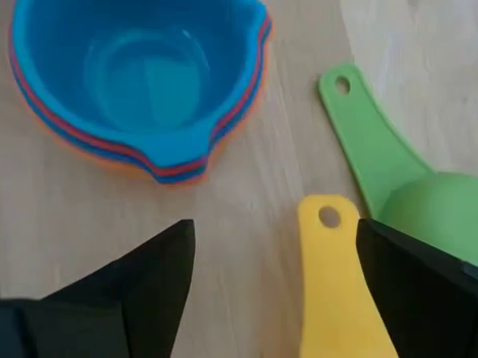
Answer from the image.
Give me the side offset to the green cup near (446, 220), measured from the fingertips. 0.076 metres to the right.
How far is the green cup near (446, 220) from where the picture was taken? 0.140 metres.
